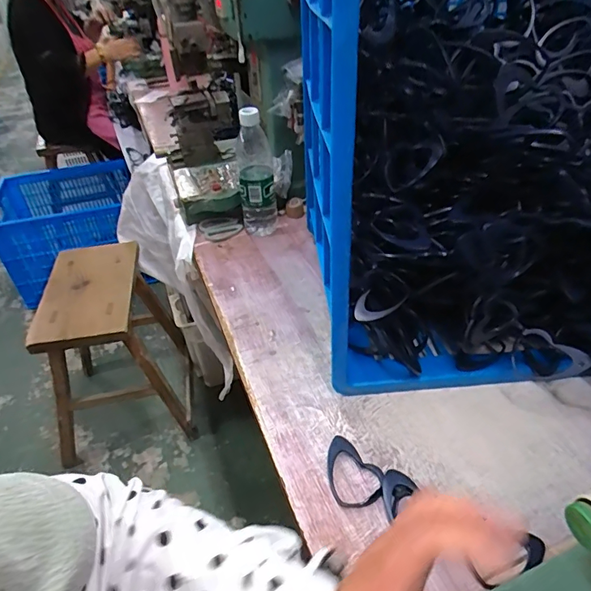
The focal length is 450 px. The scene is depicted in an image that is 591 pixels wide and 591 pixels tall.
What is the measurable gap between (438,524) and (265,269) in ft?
1.942

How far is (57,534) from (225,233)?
2.182 ft

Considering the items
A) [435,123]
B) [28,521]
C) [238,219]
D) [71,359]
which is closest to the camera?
[28,521]

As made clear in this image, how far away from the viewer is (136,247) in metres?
1.313

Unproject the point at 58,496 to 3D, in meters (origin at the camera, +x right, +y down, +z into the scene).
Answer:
(-0.155, 0.131, 0.292)

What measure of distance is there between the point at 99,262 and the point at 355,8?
110.8cm

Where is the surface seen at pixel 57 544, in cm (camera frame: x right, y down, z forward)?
(-14.1, 14.8, 26.5)

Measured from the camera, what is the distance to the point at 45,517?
0.270 metres

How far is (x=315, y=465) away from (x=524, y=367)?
0.293 metres

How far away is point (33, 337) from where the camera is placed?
1004mm

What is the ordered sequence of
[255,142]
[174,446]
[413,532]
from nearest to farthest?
[413,532] < [255,142] < [174,446]

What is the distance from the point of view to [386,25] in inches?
16.92

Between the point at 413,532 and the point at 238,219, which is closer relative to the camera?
the point at 413,532

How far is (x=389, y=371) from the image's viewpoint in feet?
1.862

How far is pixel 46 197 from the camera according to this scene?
203.2 cm

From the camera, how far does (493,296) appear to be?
46.6cm

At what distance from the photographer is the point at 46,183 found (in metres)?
1.955

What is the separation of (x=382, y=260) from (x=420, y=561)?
379 mm

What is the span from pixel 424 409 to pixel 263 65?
0.662 metres

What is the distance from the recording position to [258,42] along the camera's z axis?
30.58 inches

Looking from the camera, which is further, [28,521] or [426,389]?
[426,389]

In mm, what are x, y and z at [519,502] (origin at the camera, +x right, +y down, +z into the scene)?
(225, 208, 448)

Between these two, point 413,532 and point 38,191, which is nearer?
point 413,532
